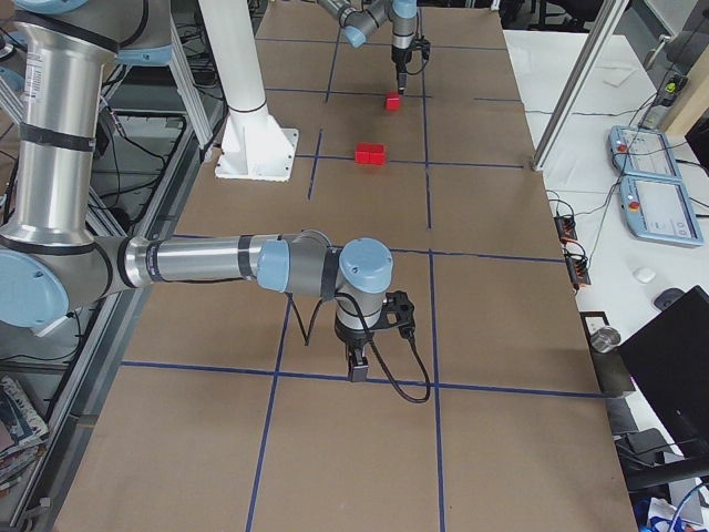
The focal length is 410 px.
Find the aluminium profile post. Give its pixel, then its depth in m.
(612, 17), 1.016 m
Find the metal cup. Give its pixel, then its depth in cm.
(604, 339), 108.6 cm
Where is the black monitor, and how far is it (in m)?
(669, 356), 0.855 m
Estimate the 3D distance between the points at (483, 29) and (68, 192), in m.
2.083
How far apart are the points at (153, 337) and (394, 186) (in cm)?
86.9
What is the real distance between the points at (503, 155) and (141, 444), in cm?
142.2
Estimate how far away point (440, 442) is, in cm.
93.3
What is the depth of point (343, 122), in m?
1.597
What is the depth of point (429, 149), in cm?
150.9
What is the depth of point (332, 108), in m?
1.650
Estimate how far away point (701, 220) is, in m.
1.434
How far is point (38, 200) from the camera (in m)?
0.567
